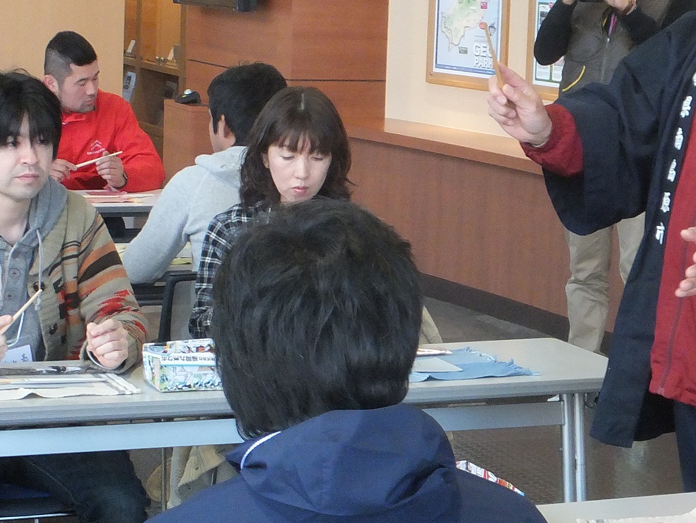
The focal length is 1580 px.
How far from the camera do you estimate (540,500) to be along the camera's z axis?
4654mm

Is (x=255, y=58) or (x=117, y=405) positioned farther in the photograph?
(x=255, y=58)

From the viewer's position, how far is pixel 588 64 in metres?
6.02

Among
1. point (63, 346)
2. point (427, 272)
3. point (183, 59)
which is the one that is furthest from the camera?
point (183, 59)

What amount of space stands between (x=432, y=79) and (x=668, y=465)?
3.50 metres

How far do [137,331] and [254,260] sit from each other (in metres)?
1.90

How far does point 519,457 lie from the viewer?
5.28 metres

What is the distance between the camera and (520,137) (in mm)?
2685

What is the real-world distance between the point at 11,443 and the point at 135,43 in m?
9.56

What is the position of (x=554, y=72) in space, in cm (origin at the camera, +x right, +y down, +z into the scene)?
(97, -89, 746)

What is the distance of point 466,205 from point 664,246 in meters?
4.82

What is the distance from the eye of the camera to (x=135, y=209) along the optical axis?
5423 millimetres

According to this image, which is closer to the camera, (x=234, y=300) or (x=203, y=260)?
(x=234, y=300)

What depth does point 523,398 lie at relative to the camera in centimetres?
339

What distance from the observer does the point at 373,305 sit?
1.41 meters

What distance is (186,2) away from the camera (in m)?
9.20

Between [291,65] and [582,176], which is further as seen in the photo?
[291,65]

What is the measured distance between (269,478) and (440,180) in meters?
6.32

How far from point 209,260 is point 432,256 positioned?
4.25m

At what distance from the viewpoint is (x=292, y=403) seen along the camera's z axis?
1.41m

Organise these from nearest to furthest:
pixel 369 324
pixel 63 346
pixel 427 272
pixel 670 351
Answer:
pixel 369 324
pixel 670 351
pixel 63 346
pixel 427 272

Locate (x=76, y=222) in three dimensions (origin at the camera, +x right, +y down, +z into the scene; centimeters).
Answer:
(-57, -8, 333)

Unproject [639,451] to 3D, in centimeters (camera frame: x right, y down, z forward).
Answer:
(100, 65, 540)
